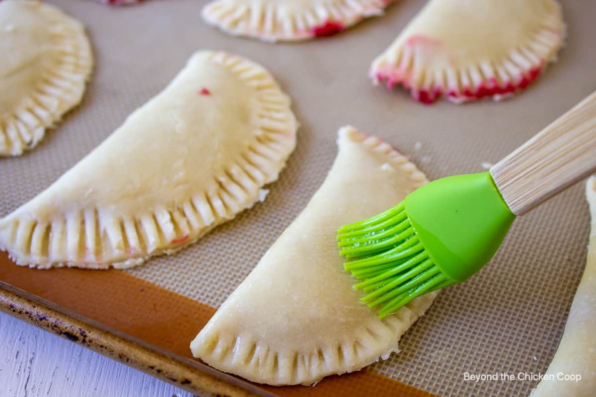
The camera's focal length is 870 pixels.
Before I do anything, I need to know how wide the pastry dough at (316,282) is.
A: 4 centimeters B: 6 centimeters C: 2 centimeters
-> B
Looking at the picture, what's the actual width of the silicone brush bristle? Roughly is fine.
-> 4 centimeters.
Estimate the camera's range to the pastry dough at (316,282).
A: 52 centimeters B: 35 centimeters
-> B
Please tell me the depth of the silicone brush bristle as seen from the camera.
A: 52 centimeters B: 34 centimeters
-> B
